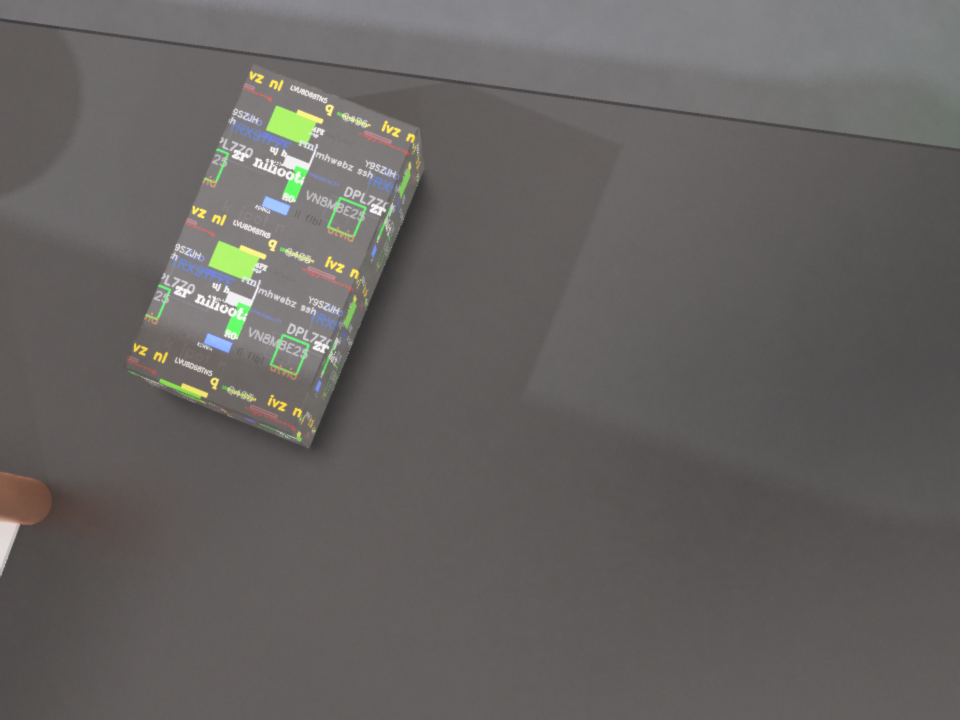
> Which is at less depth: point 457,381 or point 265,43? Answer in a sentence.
In the comparison between point 457,381 and point 265,43, the closer to the camera is point 457,381.
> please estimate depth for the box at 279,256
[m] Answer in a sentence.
From the viewpoint of this photo, the box at 279,256 is 0.665 metres away.
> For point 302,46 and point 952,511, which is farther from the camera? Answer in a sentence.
Between point 302,46 and point 952,511, the more distant from the lens is point 302,46.
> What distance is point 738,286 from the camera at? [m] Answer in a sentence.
The range from the camera to point 738,286 is 0.734 metres.
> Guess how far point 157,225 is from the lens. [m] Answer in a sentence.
The picture puts point 157,225 at a depth of 0.736 metres.
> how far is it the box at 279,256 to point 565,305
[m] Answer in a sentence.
A string stretched from the box at 279,256 to point 565,305 would measure 0.133 metres.
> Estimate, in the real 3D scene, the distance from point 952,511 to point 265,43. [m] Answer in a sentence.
In the real scene, point 952,511 and point 265,43 are separated by 0.821 metres, point to point.
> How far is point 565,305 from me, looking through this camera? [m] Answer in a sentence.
Along the camera's viewing axis, point 565,305 is 0.732 metres out.
